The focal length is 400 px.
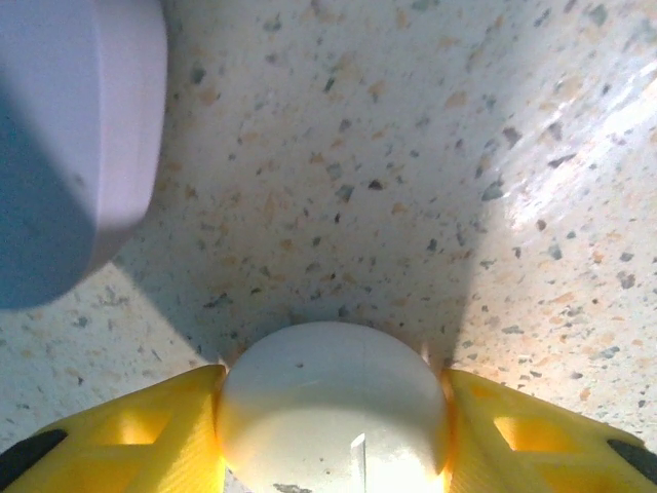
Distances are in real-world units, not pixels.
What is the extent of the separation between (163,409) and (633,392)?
10.2 cm

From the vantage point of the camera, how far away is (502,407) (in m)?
0.069

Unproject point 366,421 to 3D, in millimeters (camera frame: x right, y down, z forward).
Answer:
(6, 28, 63)

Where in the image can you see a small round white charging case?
[335, 380]

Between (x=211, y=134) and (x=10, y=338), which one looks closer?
(x=211, y=134)

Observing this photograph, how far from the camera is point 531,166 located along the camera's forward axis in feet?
0.226

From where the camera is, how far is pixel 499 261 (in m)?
0.078

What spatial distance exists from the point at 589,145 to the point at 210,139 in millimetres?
65

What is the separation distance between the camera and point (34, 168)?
47 millimetres

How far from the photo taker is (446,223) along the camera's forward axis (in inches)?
2.95

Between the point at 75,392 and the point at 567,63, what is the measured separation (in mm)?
130

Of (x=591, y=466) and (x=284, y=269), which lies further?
(x=284, y=269)

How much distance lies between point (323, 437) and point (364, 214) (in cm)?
3.9

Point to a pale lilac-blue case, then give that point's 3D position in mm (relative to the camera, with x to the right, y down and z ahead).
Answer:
(72, 134), at (-30, -13, 46)

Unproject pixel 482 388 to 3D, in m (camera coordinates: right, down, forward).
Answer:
(0.029, 0.027, 0.074)

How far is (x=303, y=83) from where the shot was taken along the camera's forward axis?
65 mm

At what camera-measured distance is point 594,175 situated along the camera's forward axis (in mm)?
69

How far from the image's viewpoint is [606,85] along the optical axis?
0.062m
